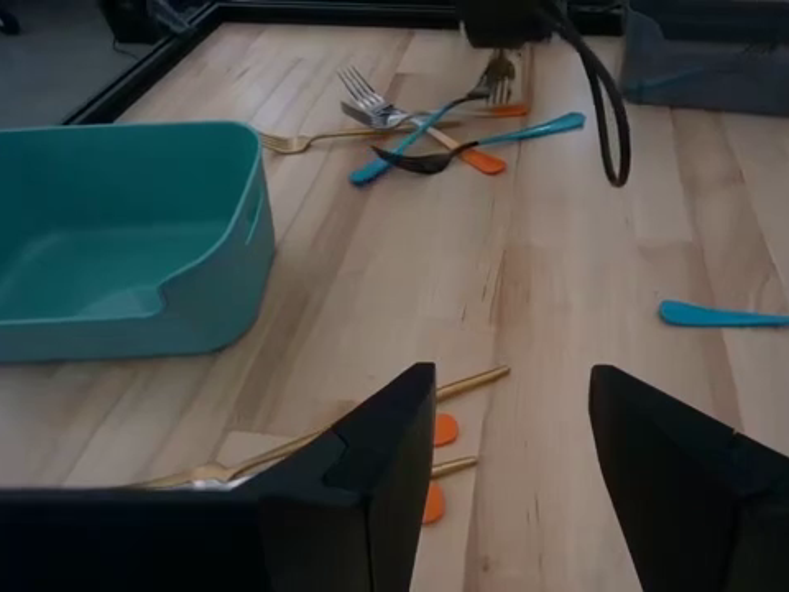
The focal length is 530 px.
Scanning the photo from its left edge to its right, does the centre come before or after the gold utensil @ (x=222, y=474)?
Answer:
after
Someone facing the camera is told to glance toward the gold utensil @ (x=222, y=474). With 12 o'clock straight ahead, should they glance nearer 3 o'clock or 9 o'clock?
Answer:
3 o'clock
